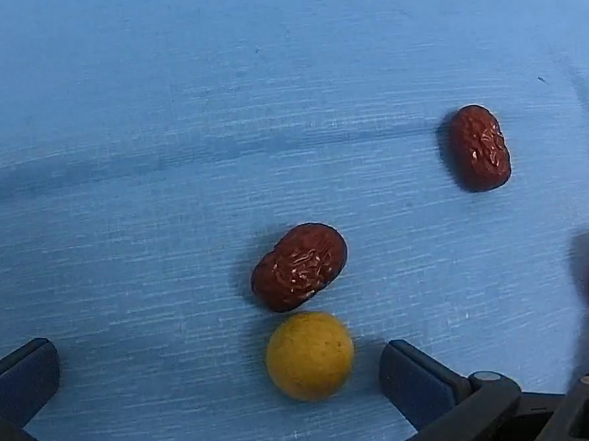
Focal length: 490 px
Toward the blue cloth at x=106, y=180, the wrinkly brown date at x=299, y=268 must move in the image in this vertical direction: up.
To be horizontally centred in the photo, the blue cloth at x=106, y=180 would need to move right.
To place the blue cloth at x=106, y=180 at the wrinkly brown date at x=299, y=268, the robot would have to move it horizontally to the right in the image.
Horizontal move in the image needed to bring the blue cloth at x=106, y=180 to the small yellow fruit at x=309, y=356: right.
The answer for where the blue cloth at x=106, y=180 is vertically in the image relative to the small yellow fruit at x=309, y=356 is up.
